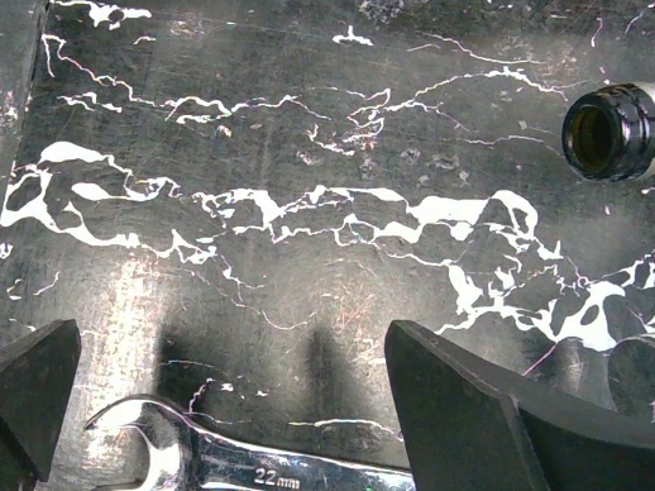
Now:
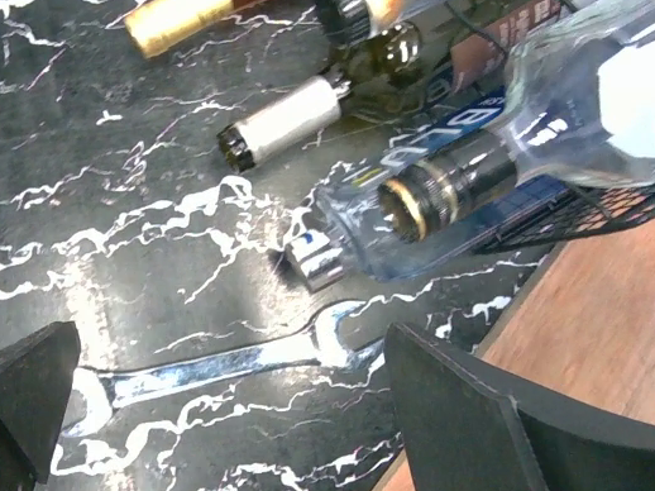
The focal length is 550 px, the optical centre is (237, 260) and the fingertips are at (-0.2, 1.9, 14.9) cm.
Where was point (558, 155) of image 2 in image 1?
out of view
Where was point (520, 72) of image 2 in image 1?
out of view
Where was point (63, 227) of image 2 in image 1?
[223, 171]
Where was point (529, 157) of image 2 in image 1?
out of view
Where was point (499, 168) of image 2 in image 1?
out of view
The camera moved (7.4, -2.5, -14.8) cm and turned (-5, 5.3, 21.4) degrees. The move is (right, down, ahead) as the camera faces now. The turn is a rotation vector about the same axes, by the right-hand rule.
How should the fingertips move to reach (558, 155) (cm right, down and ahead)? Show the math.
Same point in image 1: out of view, so can't triangulate
Depth ≈ 21.7 cm
Right of the camera = (x - centre x) × depth / focal length = (558 - 237) × 21.7 / 550 = 12.7 cm
Down from the camera = (y - centre y) × depth / focal length = (155 - 260) × 21.7 / 550 = -4.1 cm
Offset = (right, down, depth) - fingertips = (12.7, -4.1, 21.7) - (-0.2, 1.9, 14.9) = (12.9, -6.0, 6.8) cm
Between the fingers? no
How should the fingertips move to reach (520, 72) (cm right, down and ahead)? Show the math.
Same point in image 1: out of view, so can't triangulate
Depth ≈ 22.9 cm
Right of the camera = (x - centre x) × depth / focal length = (520 - 237) × 22.9 / 550 = 11.8 cm
Down from the camera = (y - centre y) × depth / focal length = (72 - 260) × 22.9 / 550 = -7.8 cm
Offset = (right, down, depth) - fingertips = (11.8, -7.8, 22.9) - (-0.2, 1.9, 14.9) = (12.0, -9.7, 8.0) cm
Between the fingers? no
